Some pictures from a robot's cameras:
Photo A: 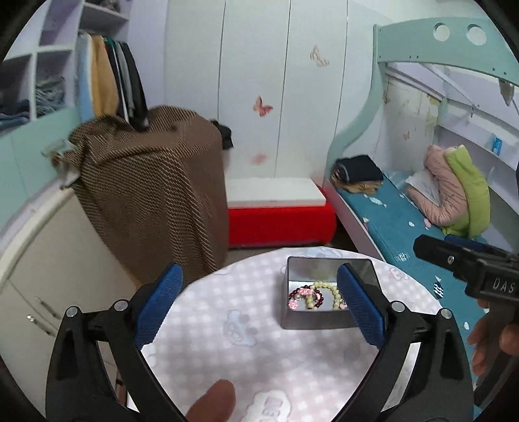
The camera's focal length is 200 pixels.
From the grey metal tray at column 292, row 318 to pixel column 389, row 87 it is 161 centimetres.
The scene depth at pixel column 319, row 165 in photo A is 139 centimetres.
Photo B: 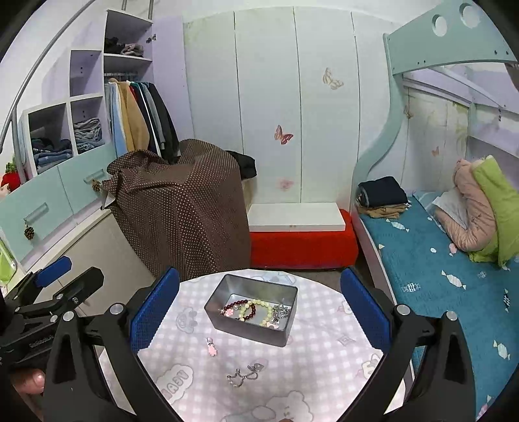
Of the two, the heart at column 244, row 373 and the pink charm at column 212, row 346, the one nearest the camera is the heart.
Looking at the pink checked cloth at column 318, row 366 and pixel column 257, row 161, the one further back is pixel column 257, row 161.
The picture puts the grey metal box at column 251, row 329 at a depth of 28 centimetres.
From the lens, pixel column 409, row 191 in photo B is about 124 centimetres away.
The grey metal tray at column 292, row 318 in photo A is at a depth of 23 centimetres.
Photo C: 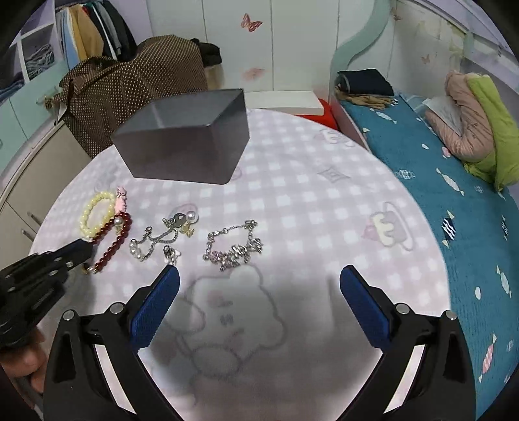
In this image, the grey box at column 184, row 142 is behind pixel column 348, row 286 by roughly 7 centimetres.
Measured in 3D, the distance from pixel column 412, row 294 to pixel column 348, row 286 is 8 centimetres.
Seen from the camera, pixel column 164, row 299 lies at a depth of 9 centimetres.
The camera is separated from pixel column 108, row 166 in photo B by 78 centimetres.
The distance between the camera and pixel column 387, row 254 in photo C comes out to 14 centimetres.
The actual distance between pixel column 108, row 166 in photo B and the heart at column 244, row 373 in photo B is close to 103 centimetres.
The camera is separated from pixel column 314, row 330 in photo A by 25 centimetres.
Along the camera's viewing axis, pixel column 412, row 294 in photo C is 11 centimetres out.
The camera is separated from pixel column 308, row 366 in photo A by 20 centimetres.
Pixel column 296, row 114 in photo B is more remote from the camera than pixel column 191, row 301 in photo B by 77 centimetres.
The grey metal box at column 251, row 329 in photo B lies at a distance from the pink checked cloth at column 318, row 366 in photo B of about 13 centimetres.
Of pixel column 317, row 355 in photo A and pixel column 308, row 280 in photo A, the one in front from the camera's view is pixel column 317, row 355 in photo A.
